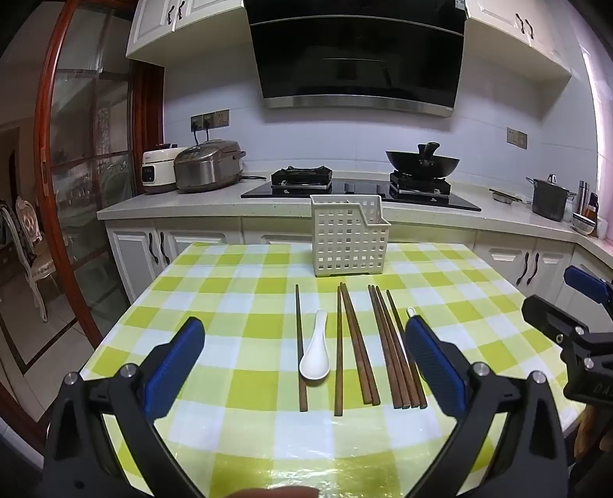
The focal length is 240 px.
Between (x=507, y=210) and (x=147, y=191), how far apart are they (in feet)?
5.400

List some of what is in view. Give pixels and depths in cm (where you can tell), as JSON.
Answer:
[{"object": "white kitchen counter", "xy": [169, 204], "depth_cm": 75.0}, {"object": "black wok", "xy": [422, 161], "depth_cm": 72.0}, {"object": "green-checked table", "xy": [235, 306], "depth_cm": 38.5}, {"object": "glass door", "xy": [90, 169]}, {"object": "white perforated utensil holder", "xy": [348, 238], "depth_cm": 44.9}, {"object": "gas hob", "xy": [360, 188]}]

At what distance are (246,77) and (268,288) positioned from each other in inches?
46.51

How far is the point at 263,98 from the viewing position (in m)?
0.977

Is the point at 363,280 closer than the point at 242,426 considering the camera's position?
No

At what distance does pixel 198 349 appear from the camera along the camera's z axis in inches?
3.74

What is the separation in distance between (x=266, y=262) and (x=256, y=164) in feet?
2.798

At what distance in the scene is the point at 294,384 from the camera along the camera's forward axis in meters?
0.247

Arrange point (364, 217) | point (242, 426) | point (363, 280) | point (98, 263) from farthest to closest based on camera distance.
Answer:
point (98, 263), point (363, 280), point (364, 217), point (242, 426)

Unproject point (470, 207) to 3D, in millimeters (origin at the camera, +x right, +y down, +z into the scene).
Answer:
(525, -135, 638)

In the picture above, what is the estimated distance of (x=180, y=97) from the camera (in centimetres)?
110.9

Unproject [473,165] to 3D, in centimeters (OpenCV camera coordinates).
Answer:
(89.7, -44.9, 101.6)

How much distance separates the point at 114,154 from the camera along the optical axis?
100.6 centimetres

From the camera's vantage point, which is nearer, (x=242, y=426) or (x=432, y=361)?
(x=432, y=361)

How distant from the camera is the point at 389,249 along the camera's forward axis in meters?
0.594

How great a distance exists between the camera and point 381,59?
74.3cm

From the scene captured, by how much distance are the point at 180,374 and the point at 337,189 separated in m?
0.837

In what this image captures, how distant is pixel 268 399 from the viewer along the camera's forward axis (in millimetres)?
227
